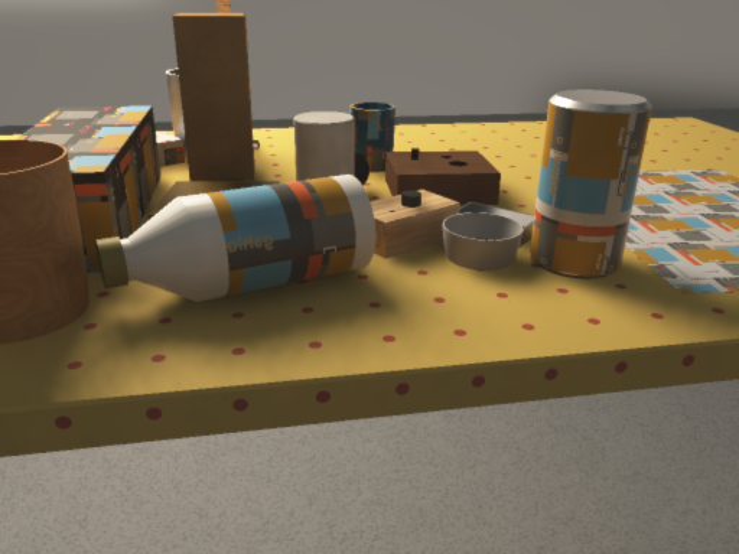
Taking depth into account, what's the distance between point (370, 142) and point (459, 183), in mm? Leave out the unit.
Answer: 135
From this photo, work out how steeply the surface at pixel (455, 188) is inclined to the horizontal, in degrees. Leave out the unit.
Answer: 90
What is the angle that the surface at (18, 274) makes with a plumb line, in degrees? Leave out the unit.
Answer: 2
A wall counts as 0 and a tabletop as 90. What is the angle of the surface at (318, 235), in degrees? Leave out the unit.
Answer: 14
